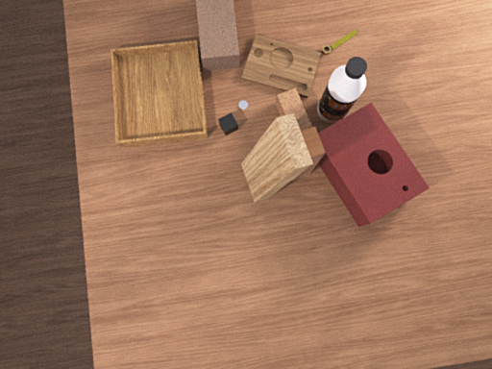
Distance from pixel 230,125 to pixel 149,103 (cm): 16.4 cm
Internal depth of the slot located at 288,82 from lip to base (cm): 0.4 cm
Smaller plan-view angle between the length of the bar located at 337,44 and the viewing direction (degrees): 55°
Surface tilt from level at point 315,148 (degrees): 0°
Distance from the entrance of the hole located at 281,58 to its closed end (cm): 0.5 cm
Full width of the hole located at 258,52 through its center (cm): 1.9 cm
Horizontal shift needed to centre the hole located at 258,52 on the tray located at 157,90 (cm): 20.6 cm
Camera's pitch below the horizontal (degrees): 80°
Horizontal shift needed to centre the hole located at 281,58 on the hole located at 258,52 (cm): 4.5 cm
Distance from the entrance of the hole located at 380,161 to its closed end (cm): 4.1 cm
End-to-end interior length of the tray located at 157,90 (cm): 17.4 cm
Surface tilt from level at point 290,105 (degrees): 0°
